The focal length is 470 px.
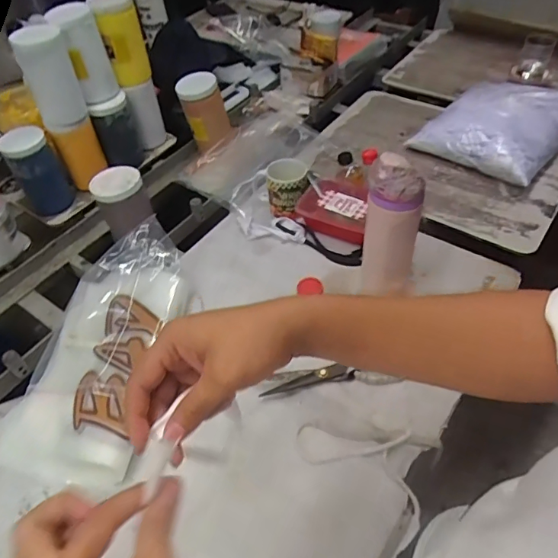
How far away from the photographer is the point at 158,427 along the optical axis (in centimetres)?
32.8

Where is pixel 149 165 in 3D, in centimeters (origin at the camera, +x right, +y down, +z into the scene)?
(-33.2, -29.1, 119.1)

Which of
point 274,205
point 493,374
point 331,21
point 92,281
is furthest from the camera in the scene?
point 331,21

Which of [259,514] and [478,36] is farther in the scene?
[478,36]

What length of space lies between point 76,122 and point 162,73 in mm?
326

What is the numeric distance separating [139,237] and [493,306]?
62.8 centimetres

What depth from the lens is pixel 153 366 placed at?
32.2cm

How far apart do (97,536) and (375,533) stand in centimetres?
44.3

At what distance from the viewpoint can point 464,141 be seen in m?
1.025

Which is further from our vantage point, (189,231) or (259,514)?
(189,231)

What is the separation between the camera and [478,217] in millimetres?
953

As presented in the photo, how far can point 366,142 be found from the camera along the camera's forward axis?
3.703 feet

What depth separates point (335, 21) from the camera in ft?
4.164

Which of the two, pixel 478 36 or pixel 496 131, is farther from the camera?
pixel 478 36

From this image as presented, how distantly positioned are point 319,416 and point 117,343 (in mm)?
341

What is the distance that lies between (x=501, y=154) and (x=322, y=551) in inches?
32.18

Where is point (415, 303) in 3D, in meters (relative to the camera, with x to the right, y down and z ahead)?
(0.106, 0.019, 0.369)

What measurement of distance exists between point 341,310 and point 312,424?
382 mm

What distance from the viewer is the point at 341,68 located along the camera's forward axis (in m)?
1.263

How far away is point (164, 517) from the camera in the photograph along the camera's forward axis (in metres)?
0.272

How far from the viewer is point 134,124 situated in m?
1.066

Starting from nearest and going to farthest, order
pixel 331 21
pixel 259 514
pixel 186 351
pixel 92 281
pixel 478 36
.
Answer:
pixel 186 351 → pixel 259 514 → pixel 92 281 → pixel 331 21 → pixel 478 36

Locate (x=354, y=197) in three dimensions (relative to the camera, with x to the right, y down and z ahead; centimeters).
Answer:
(14.5, -15.9, 91.3)
